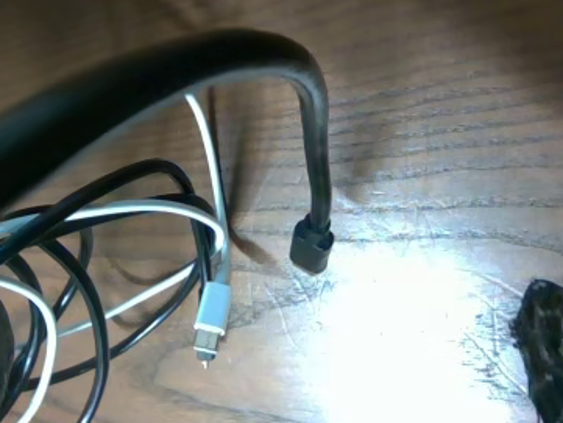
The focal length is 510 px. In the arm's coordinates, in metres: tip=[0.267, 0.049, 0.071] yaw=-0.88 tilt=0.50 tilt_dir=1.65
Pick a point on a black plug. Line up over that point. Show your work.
Black plug: pixel (311, 241)
Spot straight below the gripper: (353, 231)
Error right in the image ≈ -0.012 m
Error up in the image ≈ -0.004 m
Image right, in the arm's axes = (cos(yaw), sin(yaw)) = (cos(-0.88), sin(-0.88)) = (0.637, -0.771)
Image up, in the arm's axes = (-sin(yaw), cos(yaw)) = (0.771, 0.637)
Move = error right × image right + error up × image up = -0.012 × (0.637, -0.771) + (-0.004) × (0.771, 0.637) = (-0.011, 0.007) m
New position = tip + move = (0.267, 0.049) + (-0.011, 0.007) = (0.256, 0.056) m
Distance to move = √((-0.011)² + 0.007²) = 0.013 m
Lined up before the move (within 0.02 m)? 0.013 < 0.02, so yes
